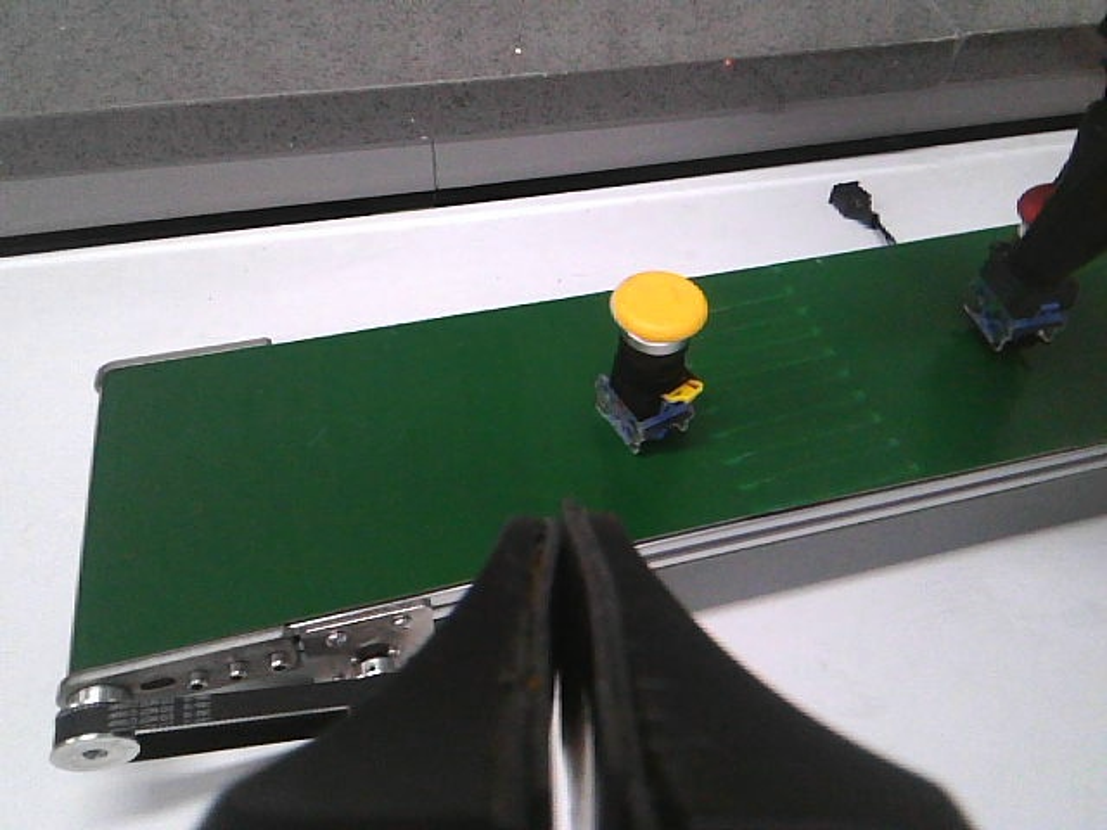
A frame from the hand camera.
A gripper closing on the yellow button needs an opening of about 3.5 cm.
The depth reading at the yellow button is 31.2 cm.
